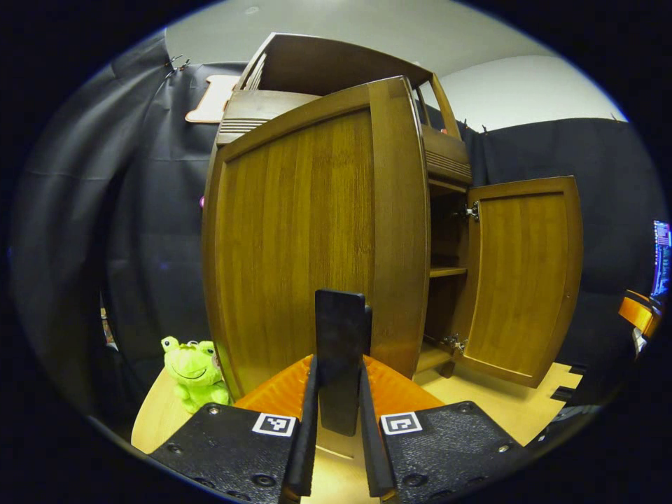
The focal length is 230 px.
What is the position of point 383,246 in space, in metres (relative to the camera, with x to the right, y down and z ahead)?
(0.030, -0.004, 0.142)

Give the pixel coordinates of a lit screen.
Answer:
(661,257)

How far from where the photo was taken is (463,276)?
19.42 inches

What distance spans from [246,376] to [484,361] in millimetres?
536

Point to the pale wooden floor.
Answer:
(519,409)

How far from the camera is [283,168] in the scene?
0.630 feet

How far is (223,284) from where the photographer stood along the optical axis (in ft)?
0.839

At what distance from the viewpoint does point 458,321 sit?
1.642 feet

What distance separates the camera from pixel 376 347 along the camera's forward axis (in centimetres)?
13.9

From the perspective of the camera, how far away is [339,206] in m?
0.161

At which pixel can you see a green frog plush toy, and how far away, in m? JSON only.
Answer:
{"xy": [193, 370], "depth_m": 0.331}

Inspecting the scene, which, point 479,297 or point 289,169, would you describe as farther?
point 479,297

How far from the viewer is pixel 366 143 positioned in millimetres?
146

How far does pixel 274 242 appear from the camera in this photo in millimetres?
199

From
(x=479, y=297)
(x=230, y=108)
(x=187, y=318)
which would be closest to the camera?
(x=230, y=108)

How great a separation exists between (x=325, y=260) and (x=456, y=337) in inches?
21.06

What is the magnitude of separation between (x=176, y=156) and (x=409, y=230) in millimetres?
791

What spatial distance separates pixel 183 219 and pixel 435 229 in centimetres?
76.0

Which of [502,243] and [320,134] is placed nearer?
[320,134]

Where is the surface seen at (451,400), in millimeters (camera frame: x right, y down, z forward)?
(289, 422, 385)
